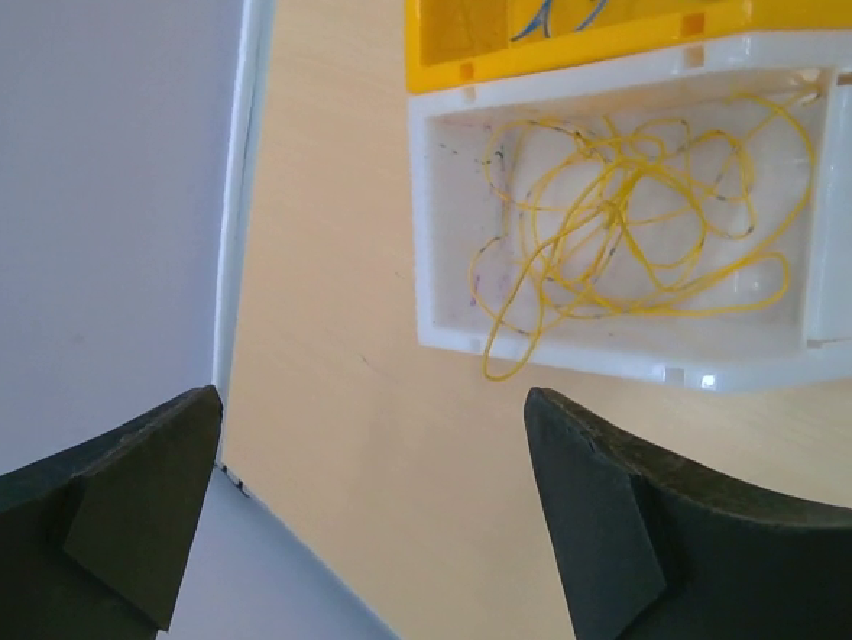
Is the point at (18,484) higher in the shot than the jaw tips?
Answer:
No.
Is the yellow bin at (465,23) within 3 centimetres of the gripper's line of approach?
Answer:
No.
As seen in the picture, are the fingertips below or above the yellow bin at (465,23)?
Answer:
Below.
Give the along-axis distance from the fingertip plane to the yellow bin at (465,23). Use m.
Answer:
0.198 metres.
